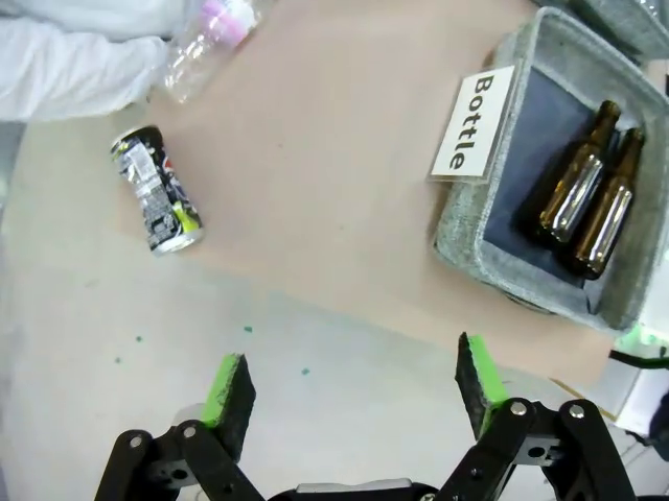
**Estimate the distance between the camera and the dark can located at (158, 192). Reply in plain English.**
Approximately 29.5 centimetres.

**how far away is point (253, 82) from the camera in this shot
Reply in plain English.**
Depth: 33.4 centimetres.

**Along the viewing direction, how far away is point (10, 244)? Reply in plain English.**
Roughly 113.9 centimetres.

